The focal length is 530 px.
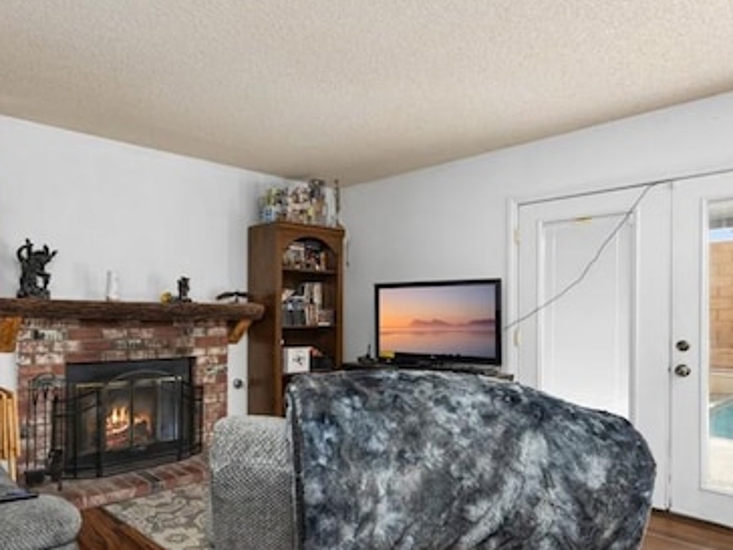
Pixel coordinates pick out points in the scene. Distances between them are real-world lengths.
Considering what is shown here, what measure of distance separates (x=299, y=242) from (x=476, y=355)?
176 centimetres

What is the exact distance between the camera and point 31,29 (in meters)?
2.12

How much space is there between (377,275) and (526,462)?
3601mm

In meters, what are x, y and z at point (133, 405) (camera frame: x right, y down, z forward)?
(-1.63, 0.92, 3.45)

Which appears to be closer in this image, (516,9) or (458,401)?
(458,401)

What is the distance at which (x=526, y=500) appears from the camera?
1173 millimetres

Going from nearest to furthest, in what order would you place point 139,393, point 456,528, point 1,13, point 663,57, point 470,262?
point 456,528 < point 1,13 < point 663,57 < point 139,393 < point 470,262

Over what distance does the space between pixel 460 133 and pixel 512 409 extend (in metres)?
2.80

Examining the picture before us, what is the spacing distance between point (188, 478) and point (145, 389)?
71 cm

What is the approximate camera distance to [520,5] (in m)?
2.28

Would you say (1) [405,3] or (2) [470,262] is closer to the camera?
(1) [405,3]

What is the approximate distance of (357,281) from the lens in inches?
194

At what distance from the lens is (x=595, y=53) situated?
2.74m

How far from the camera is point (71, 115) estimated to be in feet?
10.0

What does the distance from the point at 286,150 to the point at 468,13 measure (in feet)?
6.27

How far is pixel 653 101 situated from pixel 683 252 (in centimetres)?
86

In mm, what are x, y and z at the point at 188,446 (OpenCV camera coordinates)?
(-1341, 1285, 3734)

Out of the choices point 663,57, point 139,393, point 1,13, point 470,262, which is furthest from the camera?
point 470,262

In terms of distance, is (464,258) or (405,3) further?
(464,258)

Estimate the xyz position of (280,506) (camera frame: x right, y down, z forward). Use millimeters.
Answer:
(-202, 538, 1182)

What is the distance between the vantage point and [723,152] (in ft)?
11.0

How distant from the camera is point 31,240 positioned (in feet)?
10.2

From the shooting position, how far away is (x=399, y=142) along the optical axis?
12.7 ft
